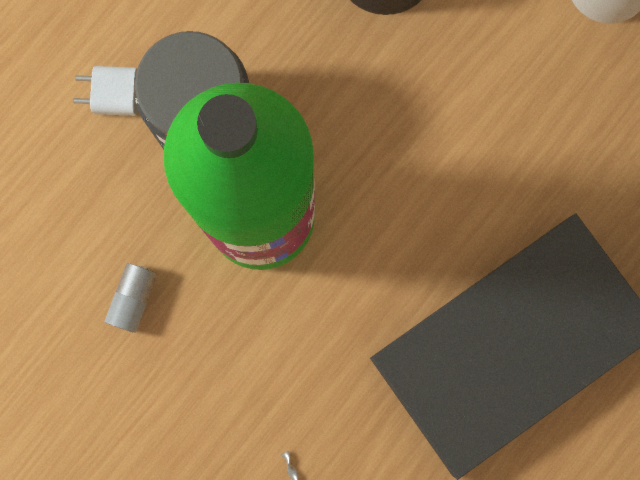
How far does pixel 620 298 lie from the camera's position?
0.78 metres

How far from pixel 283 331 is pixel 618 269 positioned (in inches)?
10.84

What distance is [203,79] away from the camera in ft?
2.35

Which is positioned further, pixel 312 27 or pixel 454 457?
pixel 312 27

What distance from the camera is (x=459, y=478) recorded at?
2.501ft

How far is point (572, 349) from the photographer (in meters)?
0.78

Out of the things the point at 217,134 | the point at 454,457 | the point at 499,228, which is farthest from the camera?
the point at 499,228

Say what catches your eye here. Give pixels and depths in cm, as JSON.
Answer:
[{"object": "charger", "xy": [111, 91], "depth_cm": 81.1}]

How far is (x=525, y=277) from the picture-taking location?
2.564ft

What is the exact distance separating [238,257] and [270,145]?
20.6 cm

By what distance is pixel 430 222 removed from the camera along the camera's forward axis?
82.1 cm

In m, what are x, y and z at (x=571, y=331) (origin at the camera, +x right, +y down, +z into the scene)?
(0.194, 0.070, 0.776)

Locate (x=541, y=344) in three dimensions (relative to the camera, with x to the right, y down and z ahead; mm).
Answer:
(170, 80, 775)

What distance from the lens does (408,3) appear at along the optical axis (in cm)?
82.8

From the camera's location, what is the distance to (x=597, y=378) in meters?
0.77

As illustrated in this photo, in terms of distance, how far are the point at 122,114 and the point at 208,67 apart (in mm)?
134

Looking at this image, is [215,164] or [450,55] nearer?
[215,164]

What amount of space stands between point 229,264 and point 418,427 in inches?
7.83
